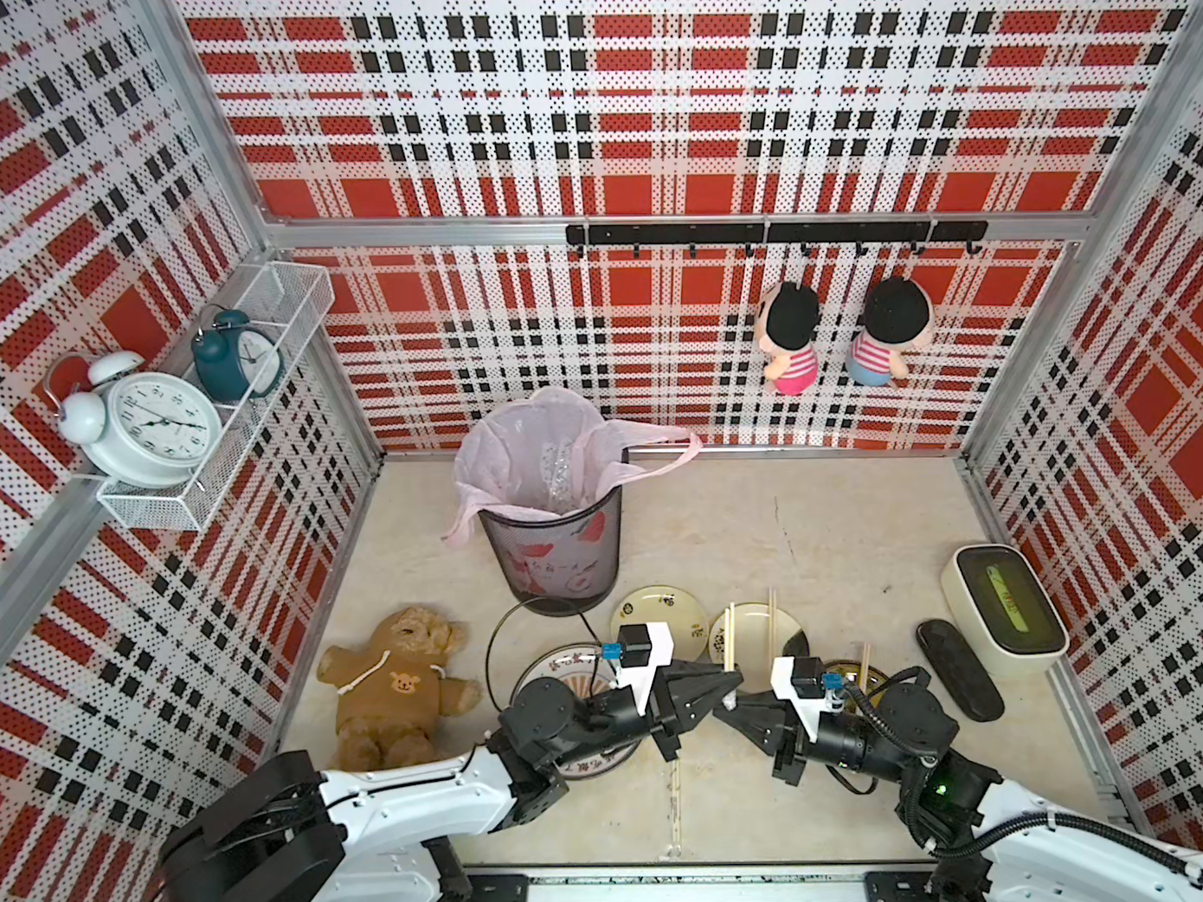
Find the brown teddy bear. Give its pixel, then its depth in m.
(397, 686), 0.852 m
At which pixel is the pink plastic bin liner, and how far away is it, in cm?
(538, 454), 97.7 cm
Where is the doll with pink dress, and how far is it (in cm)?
(787, 321), 97.1 cm
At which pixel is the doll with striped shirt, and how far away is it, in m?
(897, 313), 0.933 m
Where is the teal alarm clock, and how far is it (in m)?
(234, 360), 0.724 m
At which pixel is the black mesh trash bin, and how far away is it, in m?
(569, 563), 0.896 m
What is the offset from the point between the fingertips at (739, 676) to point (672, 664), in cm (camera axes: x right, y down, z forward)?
-6.9, -1.3, -0.4
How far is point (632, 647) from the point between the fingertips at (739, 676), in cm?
14.3
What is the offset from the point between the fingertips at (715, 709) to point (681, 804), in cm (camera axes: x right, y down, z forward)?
-3.1, 16.3, 12.6
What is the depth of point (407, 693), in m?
0.853
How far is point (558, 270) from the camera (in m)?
0.986
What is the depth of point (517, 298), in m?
1.024
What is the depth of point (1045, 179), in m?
0.883
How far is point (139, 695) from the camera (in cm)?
70.6
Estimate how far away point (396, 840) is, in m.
0.501
